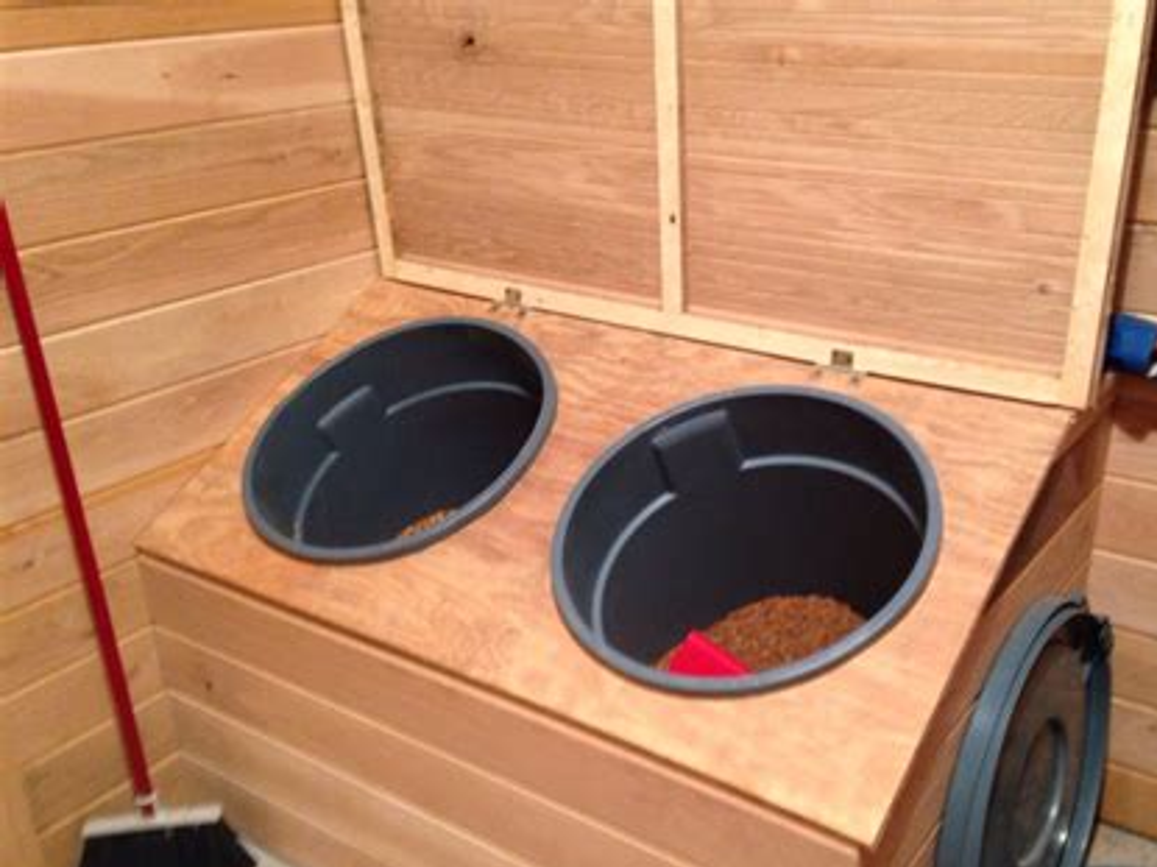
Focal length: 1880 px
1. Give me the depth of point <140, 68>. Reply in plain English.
Looks like 281 cm.
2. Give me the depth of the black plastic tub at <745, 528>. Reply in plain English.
Looks like 297 cm.
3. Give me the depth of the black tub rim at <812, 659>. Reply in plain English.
Looks like 245 cm.
